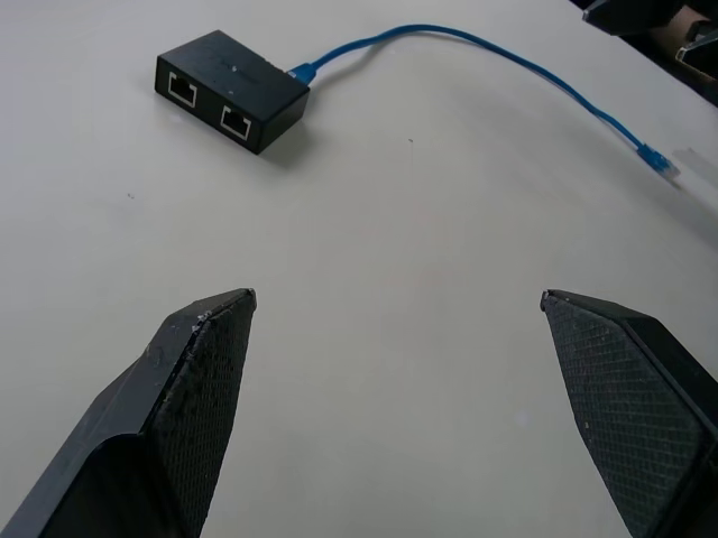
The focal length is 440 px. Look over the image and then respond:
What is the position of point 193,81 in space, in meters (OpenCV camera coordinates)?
(-0.072, -0.083, 0.191)

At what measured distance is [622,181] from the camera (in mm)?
331

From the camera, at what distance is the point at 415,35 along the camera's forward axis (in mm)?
326

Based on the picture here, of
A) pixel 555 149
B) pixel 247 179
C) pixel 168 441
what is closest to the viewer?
pixel 168 441

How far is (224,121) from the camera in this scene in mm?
199

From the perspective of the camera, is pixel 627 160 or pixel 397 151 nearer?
pixel 397 151

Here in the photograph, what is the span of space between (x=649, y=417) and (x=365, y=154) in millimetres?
190

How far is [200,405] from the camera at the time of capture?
69mm

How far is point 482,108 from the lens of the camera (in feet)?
1.006

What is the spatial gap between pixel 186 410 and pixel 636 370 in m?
0.069

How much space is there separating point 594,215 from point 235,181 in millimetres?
228

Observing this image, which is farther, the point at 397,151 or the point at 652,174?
the point at 652,174

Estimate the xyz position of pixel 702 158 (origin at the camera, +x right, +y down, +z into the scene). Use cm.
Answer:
(32.9, -10.9, 41.7)

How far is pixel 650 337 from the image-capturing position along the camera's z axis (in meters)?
0.071

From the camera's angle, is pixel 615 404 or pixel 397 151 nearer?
pixel 615 404

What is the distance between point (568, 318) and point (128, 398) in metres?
0.081

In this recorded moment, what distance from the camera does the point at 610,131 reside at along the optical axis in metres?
0.374

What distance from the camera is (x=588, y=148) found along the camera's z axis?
340mm

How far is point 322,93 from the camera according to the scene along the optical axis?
0.247m

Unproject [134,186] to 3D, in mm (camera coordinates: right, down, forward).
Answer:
(-86, -33, 168)

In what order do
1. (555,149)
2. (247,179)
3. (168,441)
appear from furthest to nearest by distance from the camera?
1. (555,149)
2. (247,179)
3. (168,441)

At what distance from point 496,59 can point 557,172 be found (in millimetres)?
126
